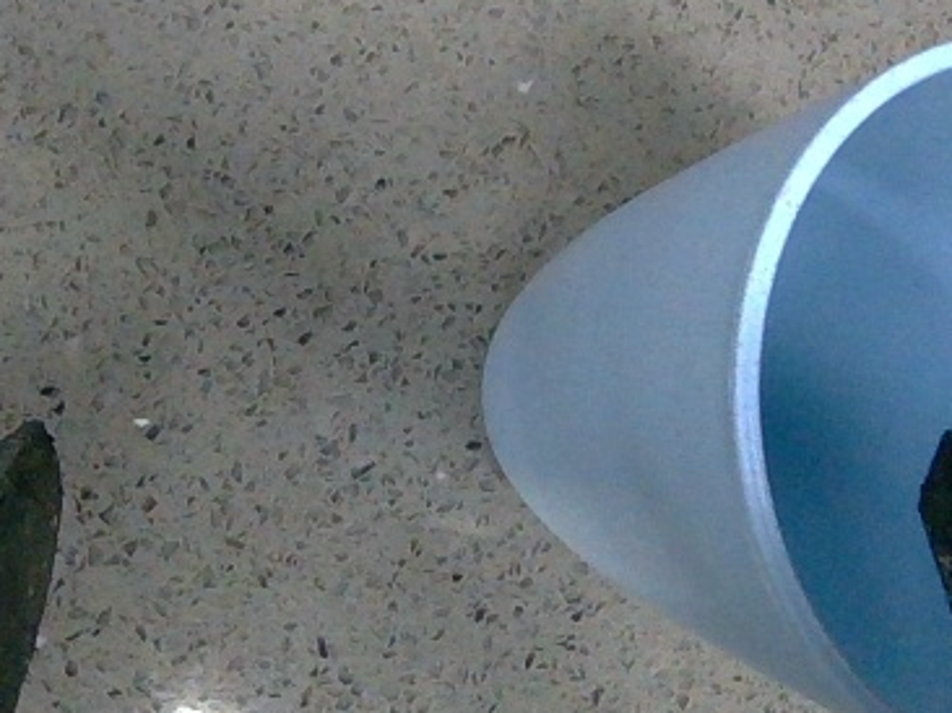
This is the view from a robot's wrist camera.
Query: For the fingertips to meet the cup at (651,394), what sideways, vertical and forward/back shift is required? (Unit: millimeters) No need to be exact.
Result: Right by 20 millimetres; up by 2 millimetres; forward by 14 millimetres
